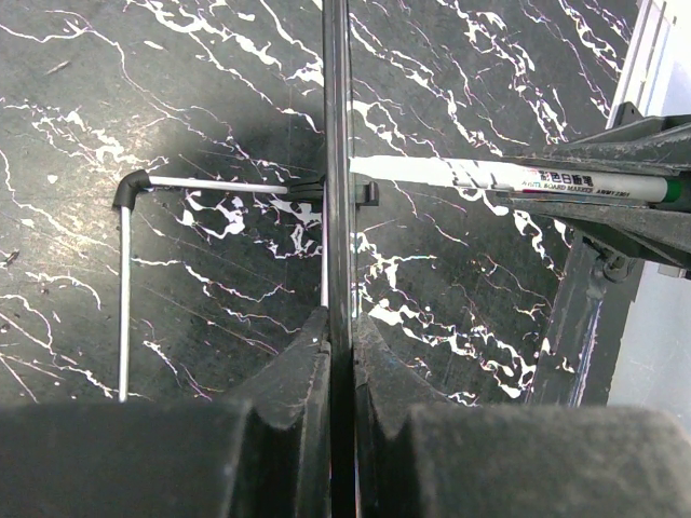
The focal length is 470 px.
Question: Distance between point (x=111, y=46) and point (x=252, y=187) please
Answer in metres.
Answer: About 0.114 metres

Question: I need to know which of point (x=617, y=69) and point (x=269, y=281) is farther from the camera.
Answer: Point (x=617, y=69)

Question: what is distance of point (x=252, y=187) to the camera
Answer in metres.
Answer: About 0.299 metres

